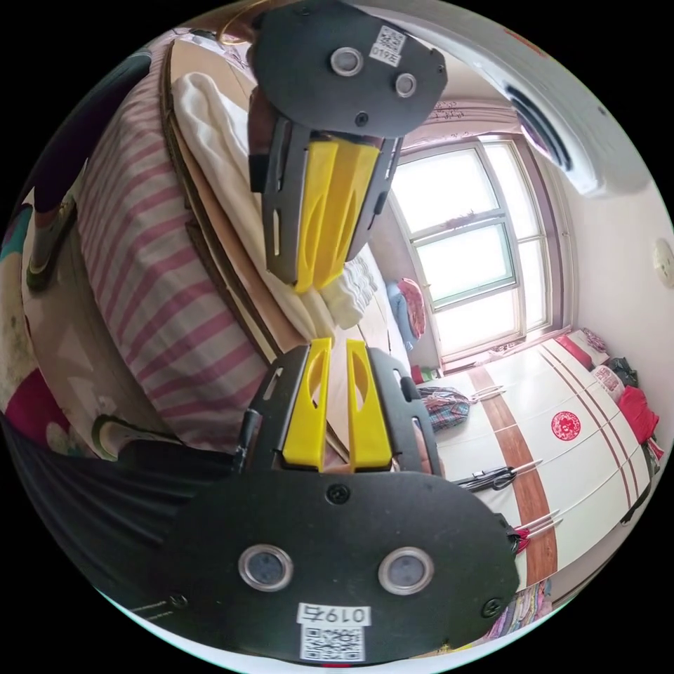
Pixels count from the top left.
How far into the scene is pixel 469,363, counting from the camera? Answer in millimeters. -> 2788 millimeters
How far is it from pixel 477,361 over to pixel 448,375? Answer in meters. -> 0.571 meters
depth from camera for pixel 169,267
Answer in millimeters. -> 186 millimeters
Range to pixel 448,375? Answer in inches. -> 108.8 inches
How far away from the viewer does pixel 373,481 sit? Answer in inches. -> 1.9 inches
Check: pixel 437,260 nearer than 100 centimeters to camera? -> no
